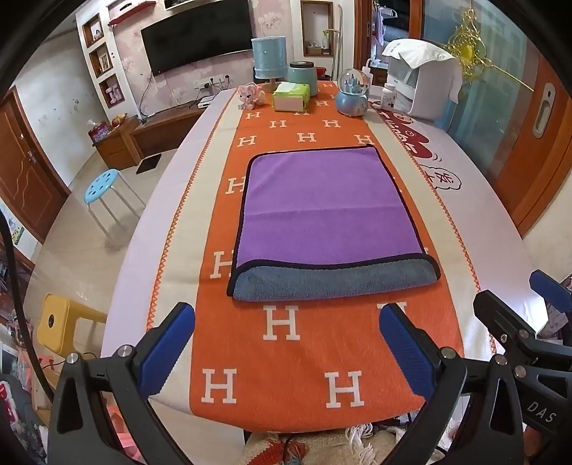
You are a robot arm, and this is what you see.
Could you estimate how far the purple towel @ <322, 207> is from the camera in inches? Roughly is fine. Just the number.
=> 14
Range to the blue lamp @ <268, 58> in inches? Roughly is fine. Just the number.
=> 24
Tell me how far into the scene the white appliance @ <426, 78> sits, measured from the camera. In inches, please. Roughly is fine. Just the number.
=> 18
